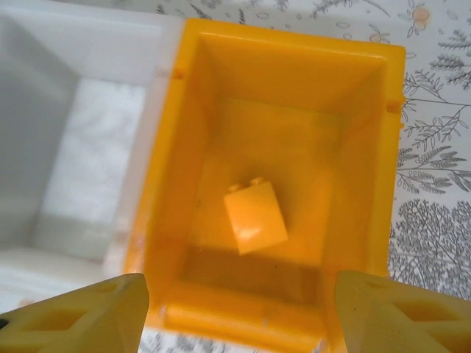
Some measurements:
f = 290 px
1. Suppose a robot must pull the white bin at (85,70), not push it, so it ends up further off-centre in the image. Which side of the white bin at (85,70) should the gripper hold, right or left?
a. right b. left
b
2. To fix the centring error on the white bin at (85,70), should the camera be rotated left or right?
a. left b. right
a
